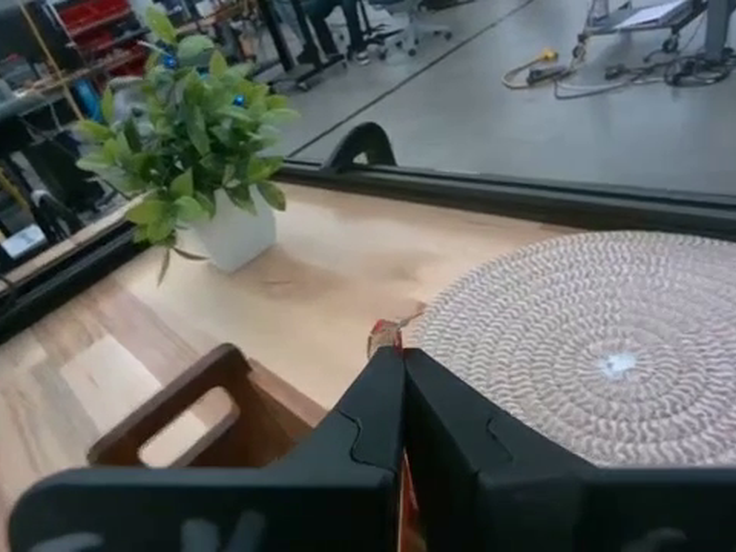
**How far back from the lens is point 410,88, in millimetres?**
I'd say 3676 millimetres.

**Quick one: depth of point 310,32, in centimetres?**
Roughly 431.1 centimetres.

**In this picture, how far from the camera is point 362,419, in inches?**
Looks like 2.8 inches.

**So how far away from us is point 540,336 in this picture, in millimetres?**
The camera is 236 millimetres from point 540,336.

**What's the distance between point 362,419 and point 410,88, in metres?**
roughly 3.881 metres

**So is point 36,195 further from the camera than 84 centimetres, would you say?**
Yes

